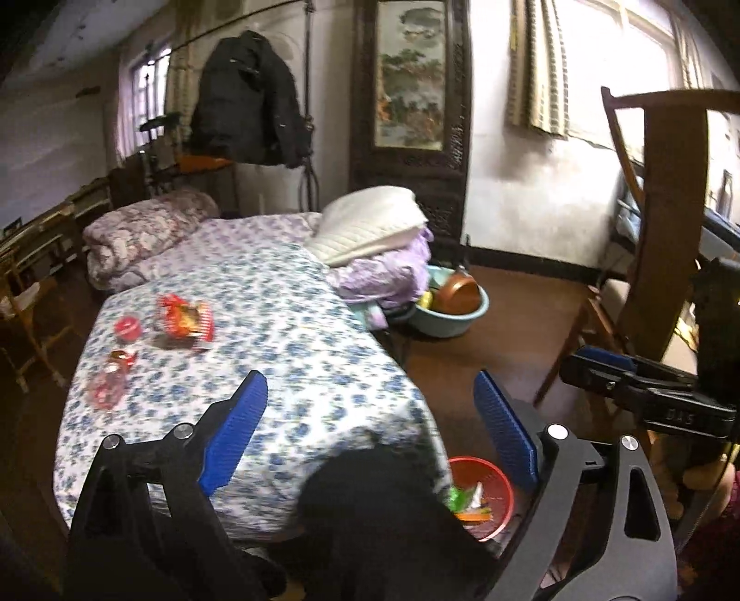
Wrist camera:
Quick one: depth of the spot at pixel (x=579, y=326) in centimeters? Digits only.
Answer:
65.9
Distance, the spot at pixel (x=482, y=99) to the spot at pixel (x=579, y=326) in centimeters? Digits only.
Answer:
125.7
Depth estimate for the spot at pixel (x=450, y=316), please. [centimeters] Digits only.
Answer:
99.7
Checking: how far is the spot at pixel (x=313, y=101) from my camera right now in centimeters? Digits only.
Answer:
124.2
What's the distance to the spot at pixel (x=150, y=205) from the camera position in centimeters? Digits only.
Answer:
121.9
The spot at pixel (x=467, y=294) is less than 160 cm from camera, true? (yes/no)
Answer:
yes
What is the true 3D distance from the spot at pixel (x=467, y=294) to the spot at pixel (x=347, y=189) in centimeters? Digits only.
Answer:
90.8
